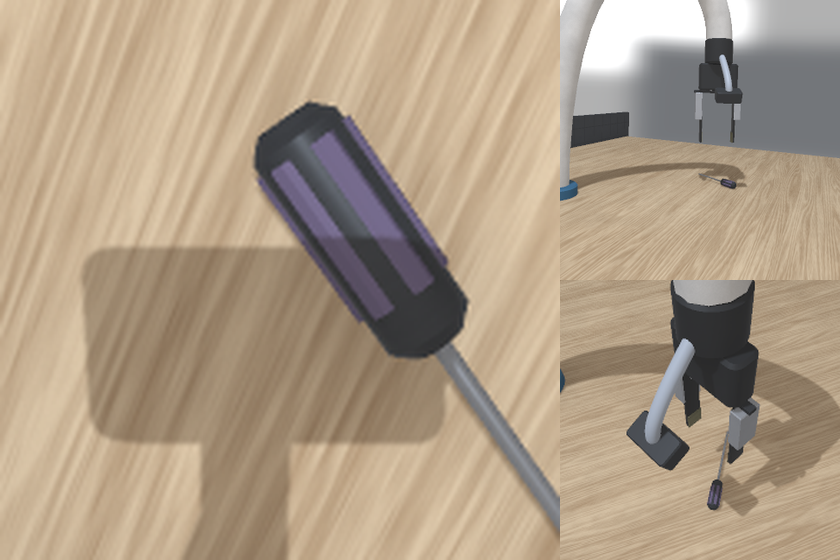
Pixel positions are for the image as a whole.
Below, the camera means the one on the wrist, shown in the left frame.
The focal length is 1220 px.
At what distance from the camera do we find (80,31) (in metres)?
0.199

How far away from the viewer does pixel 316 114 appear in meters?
0.183

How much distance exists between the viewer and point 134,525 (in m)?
0.222

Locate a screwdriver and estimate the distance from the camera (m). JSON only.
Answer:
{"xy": [409, 300], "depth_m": 0.185}

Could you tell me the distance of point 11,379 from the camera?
0.218m
